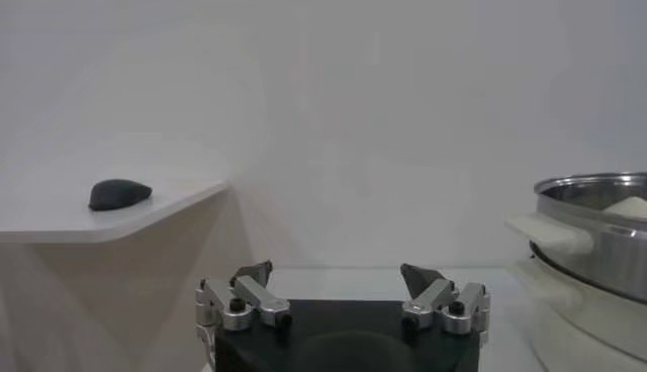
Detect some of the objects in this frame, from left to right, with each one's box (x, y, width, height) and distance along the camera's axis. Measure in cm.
black computer mouse: [89, 179, 63, 32], 49.4 cm
metal steamer pot: [506, 173, 141, 131], 33.2 cm

